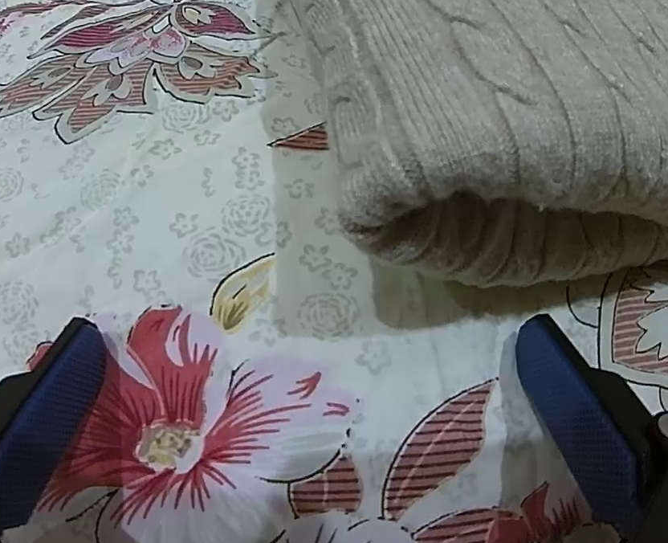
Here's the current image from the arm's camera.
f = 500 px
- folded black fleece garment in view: no
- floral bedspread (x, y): (75, 163)
